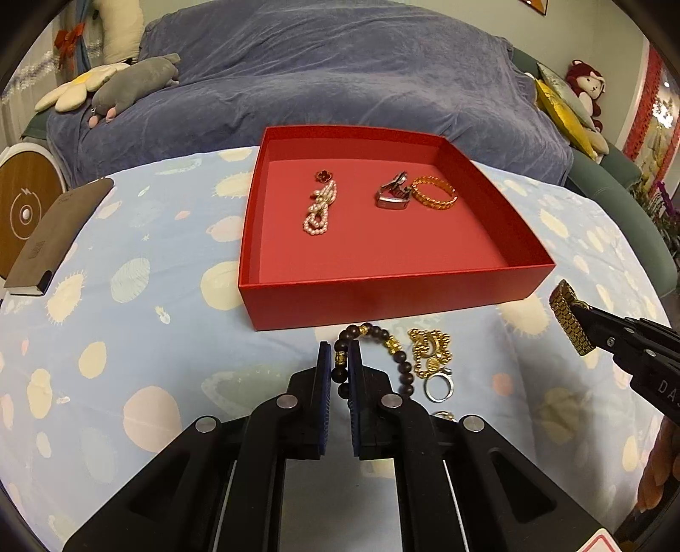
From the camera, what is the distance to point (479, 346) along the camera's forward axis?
0.575 feet

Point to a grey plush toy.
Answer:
(136, 85)

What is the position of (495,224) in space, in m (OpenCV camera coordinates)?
(0.164, -0.065, 0.242)

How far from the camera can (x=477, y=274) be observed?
6.09 inches

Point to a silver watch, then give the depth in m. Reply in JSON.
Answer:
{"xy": [393, 193], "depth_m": 0.280}

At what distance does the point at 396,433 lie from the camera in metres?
0.069

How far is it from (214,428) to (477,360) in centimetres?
17.3

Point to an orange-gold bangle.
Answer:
(433, 193)

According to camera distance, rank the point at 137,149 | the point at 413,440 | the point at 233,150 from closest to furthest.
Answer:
the point at 413,440
the point at 233,150
the point at 137,149

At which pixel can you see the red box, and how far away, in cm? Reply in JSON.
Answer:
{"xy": [382, 288], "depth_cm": 15.0}

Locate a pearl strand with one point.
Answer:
(318, 212)

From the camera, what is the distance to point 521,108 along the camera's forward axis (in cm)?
83.0

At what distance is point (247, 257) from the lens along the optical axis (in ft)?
0.506

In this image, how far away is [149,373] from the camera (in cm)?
13.7

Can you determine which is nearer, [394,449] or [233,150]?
[394,449]

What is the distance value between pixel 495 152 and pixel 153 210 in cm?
101.5

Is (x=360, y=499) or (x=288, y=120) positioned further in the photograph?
(x=288, y=120)

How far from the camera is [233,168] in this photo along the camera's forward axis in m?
0.291

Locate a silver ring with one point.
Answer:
(440,388)

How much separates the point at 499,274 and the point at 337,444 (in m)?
0.152

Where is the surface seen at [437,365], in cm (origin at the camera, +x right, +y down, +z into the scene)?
(6.5, 5.4, 16.5)

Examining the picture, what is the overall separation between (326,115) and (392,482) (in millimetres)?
811

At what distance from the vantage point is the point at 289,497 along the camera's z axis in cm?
10.7
